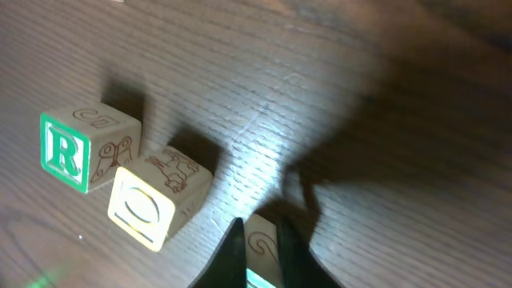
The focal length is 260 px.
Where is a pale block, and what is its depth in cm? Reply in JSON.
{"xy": [162, 184], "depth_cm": 10.4}
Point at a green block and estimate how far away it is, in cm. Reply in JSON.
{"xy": [65, 143], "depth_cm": 11.2}
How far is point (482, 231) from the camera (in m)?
0.09
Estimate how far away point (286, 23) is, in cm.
9.5
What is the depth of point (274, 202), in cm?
11.8
